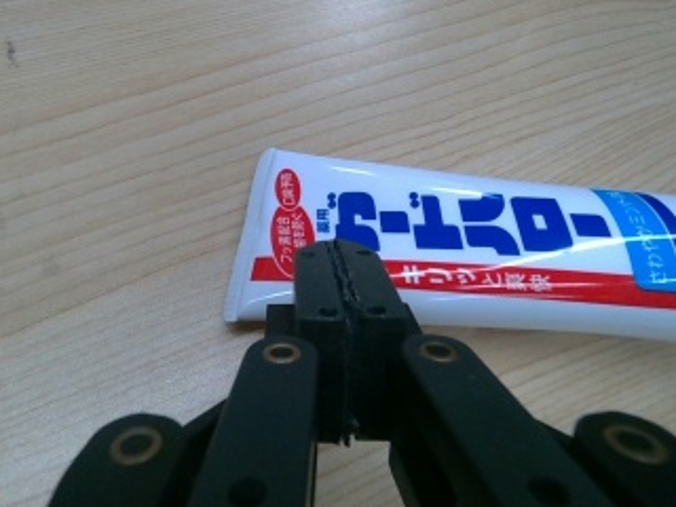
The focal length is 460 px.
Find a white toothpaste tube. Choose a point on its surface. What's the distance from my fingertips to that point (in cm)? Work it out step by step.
Where the fingertips would meet: at (322, 284), depth ≈ 11.4 cm
White toothpaste tube: at (512, 254), depth ≈ 11.8 cm
Forward = object depth - fingertip depth = 11.8 - 11.4 = 0.4 cm
Right of the fingertips ≈ 5.0 cm
Down from the fingertips ≈ -0.7 cm
Total distance = √(forward² + right² + down²) = √(0.4² + 5.0² + (-0.7)²) = 5.1 cm
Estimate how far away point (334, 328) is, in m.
0.076
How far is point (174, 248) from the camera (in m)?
0.145
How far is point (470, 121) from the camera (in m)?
0.173
